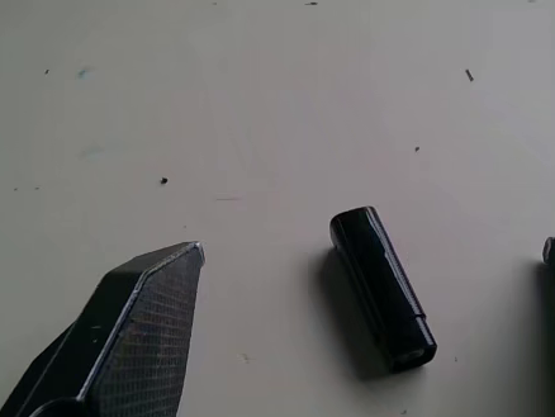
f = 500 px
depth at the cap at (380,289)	9.6 centimetres
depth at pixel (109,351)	6.2 centimetres
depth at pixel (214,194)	12.8 centimetres
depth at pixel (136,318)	6.9 centimetres
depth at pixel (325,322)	10.3 centimetres
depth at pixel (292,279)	11.0 centimetres
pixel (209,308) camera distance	10.7 centimetres
